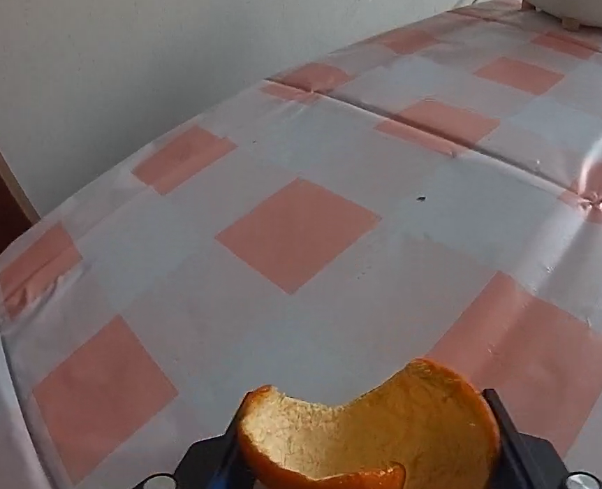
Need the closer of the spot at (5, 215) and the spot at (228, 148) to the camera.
the spot at (228, 148)
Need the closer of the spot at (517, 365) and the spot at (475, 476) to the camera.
the spot at (475, 476)
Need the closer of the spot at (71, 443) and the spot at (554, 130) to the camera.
the spot at (71, 443)
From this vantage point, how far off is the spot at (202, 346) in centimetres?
approx. 15.2 cm
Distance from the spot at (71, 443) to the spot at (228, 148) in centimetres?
approx. 17.8 cm
